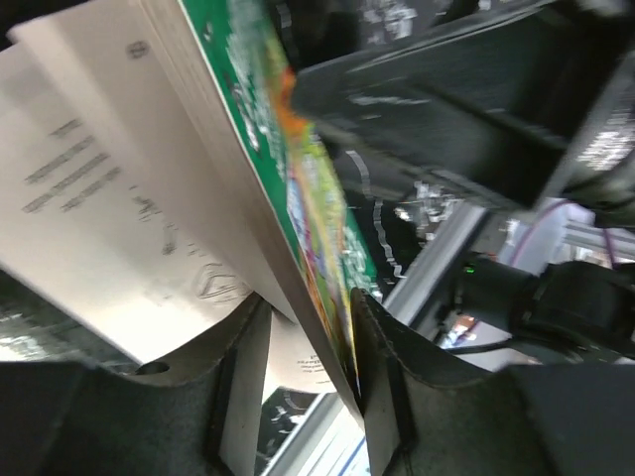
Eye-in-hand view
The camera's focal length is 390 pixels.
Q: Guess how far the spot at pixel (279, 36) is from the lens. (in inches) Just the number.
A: 7.4
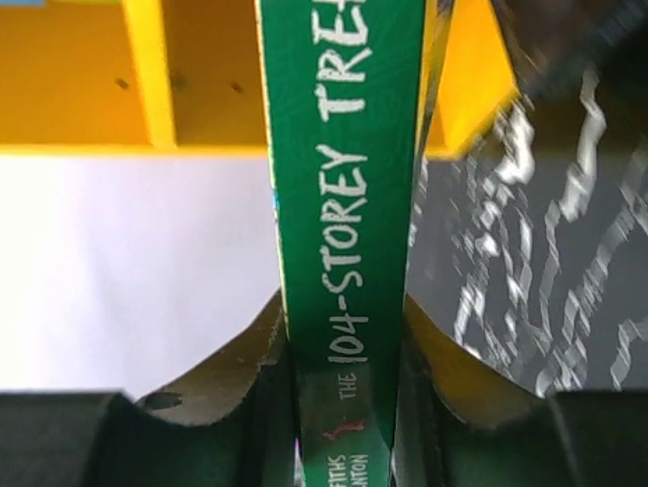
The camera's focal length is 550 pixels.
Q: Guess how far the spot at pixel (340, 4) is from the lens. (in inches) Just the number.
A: 2.5
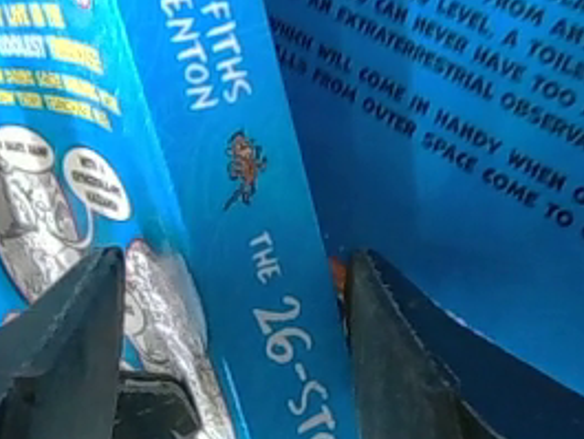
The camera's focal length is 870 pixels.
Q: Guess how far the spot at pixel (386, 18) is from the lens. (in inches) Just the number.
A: 5.9
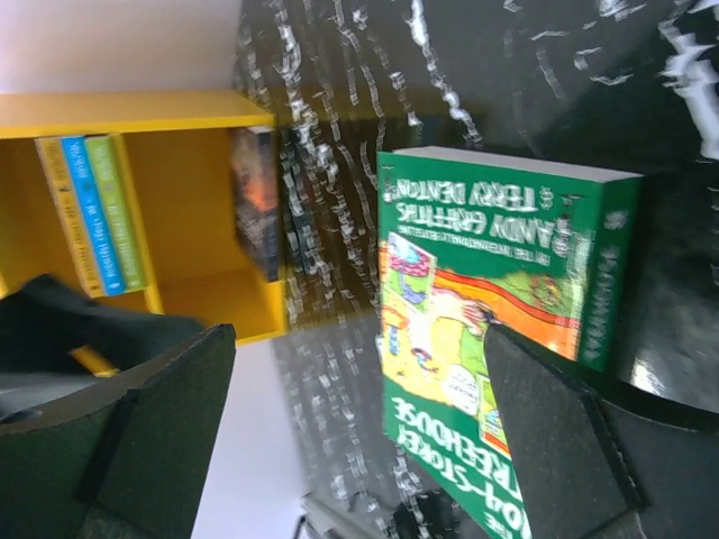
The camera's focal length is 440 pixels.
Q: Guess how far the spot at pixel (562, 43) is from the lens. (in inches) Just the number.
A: 6.7
